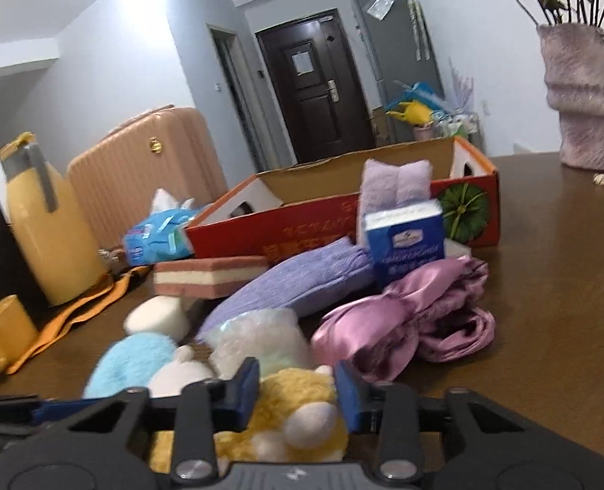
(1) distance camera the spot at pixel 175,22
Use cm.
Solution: Roughly 245.8 cm from the viewpoint.
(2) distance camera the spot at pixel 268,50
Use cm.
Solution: Roughly 431.9 cm from the viewpoint.
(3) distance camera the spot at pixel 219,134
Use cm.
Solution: Roughly 300.9 cm from the viewpoint.
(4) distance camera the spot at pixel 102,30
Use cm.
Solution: Roughly 242.1 cm from the viewpoint.
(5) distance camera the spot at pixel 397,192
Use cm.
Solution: Roughly 24.5 cm from the viewpoint.
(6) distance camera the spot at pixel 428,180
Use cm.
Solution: Roughly 24.4 cm from the viewpoint.
